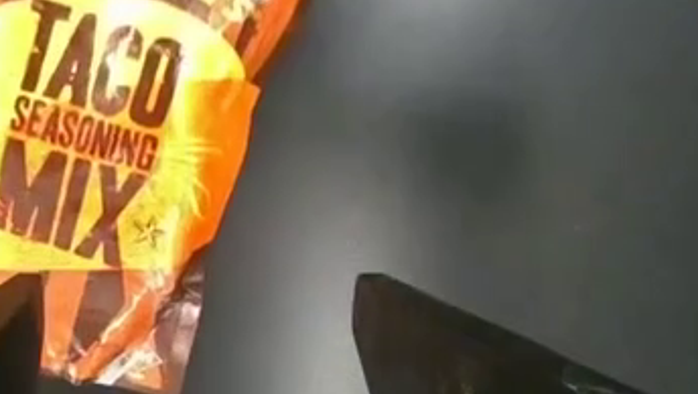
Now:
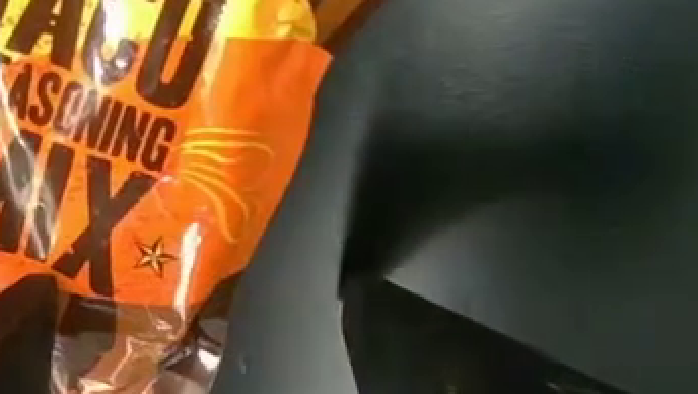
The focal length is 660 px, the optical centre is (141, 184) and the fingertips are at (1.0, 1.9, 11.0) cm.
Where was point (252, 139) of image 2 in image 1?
[209, 145]
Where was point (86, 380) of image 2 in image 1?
[105, 332]
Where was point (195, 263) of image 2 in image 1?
[177, 235]
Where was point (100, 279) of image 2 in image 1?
[111, 254]
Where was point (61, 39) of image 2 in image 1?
[77, 88]
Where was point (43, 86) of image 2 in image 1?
[67, 120]
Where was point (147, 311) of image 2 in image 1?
[146, 274]
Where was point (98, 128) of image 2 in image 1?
[105, 145]
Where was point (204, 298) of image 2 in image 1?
[185, 262]
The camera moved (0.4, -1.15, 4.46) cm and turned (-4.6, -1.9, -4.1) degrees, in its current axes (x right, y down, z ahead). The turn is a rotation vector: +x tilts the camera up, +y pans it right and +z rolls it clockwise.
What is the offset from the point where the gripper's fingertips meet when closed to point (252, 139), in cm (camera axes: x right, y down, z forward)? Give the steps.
In image 1: (209, 145)
Lens distortion: small
With the camera's turn undone = (209, 145) rotated by (4.6, 1.9, 4.1) degrees = (236, 97)
Parallax in y = 97 − 139 = -42 px
Pixels from centre = 97 − 184 = -87 px
Depth = (focal length × move down − pixels from centre × move ahead) ÷ parallax = (660 × (-1.15) − (-87) × 4.46) ÷ (-42) = (-759 − (-388.02)) ÷ (-42) = -370.98 ÷ (-42) = 8.8 cm
Right of the camera = (x − centre x) × depth ÷ focal length = (252 − 141) × 8.8 ÷ 660 = 1.5 cm
Down from the camera = (y − centre y) × depth ÷ focal length = (139 − 184) × 8.8 ÷ 660 = -0.6 cm
From the fingertips = (right, down, depth) − fingertips = (1.5, -0.6, 8.8) − (1.0, 1.9, 11.0) = (0.5, -2.5, -2.2) cm
Is that point where the fingertips would close? no
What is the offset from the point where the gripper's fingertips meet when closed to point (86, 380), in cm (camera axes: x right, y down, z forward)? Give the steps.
In image 1: (105, 332)
Lens distortion: small
With the camera's turn undone = (105, 332) rotated by (4.6, 1.9, 4.1) degrees = (119, 275)
Parallax in y = 275 − 380 = -105 px
Pixels from centre = 275 − 184 = 91 px
Depth = (focal length × move down − pixels from centre × move ahead) ÷ parallax = (660 × (-1.15) − 91 × 4.46) ÷ (-105) = (-759 − 405.86) ÷ (-105) = -1164.86 ÷ (-105) = 11.1 cm
Right of the camera = (x − centre x) × depth ÷ focal length = (86 − 141) × 11.1 ÷ 660 = -0.9 cm
Down from the camera = (y − centre y) × depth ÷ focal length = (380 − 184) × 11.1 ÷ 660 = 3.3 cm
From the fingertips = (right, down, depth) − fingertips = (-0.9, 3.3, 11.1) − (1.0, 1.9, 11.0) = (-1.9, 1.4, 0.1) cm
Is that point where the fingertips would close? maybe
